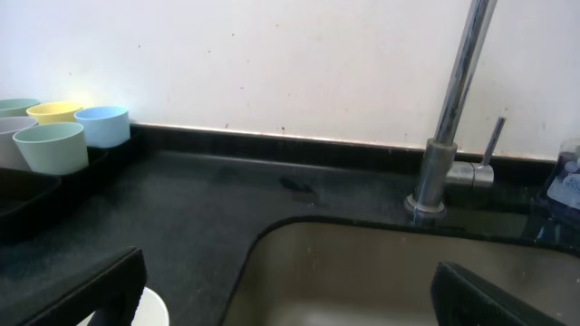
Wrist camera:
Q1. Which side of the faucet @ (444, 171) do I put my fingers on to slide it closer to the gripper, left or right, in the camera view?
A1. Right.

Q2. Hit the faucet @ (444, 171) sideways toward the nearest side edge of the frame. Which way is that, left or right?
A2. Right.

Q3. To push the green cup @ (51, 144) aside, should the gripper travel along the left or right part of the frame?
A3. Left.

